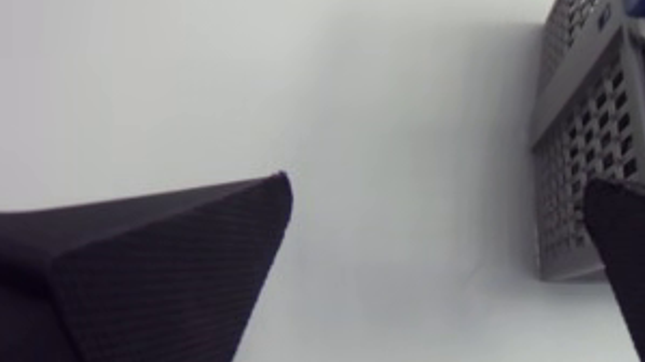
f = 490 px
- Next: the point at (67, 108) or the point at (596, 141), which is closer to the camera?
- The point at (596, 141)
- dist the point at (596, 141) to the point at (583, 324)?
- 0.112 m
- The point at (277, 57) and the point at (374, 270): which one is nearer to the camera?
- The point at (374, 270)
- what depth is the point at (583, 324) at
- 0.197 m
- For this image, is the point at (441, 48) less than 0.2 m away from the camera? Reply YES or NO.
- NO
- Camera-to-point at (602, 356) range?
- 0.191 m
